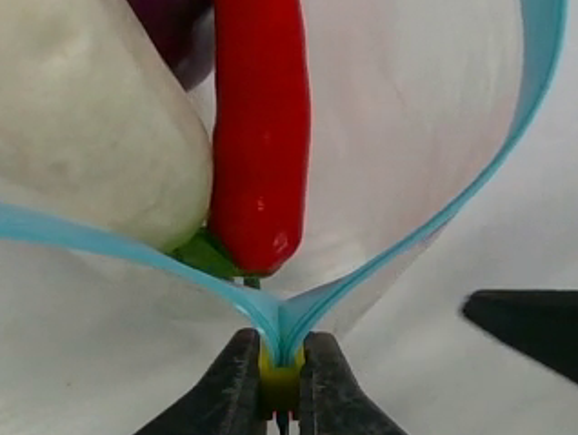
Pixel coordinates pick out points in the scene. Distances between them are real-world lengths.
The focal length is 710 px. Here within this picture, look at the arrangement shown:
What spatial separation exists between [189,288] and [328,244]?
0.062 m

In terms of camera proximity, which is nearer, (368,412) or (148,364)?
(368,412)

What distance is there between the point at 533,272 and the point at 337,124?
14.2cm

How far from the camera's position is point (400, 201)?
323 mm

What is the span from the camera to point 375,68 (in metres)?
0.320

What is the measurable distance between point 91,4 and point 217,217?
7.2 cm

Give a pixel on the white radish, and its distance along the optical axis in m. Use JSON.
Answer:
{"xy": [19, 55], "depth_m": 0.160}

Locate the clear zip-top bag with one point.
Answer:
(418,73)

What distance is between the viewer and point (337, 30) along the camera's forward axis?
311mm

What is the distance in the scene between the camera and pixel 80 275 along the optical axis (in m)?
0.268

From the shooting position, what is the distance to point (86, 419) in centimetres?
27.0

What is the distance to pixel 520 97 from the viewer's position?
352mm

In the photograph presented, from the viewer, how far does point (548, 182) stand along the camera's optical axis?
1.229 ft

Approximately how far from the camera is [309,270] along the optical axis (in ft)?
0.989

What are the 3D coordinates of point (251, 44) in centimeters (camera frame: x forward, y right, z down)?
(19.9, -1.0, -4.7)

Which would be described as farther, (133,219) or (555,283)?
(555,283)

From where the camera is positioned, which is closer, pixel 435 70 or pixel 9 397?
pixel 9 397

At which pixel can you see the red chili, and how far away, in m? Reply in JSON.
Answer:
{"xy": [255, 55], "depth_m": 0.200}

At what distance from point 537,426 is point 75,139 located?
1.000 feet

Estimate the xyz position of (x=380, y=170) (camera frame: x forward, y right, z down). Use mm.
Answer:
(319, 41, -21)
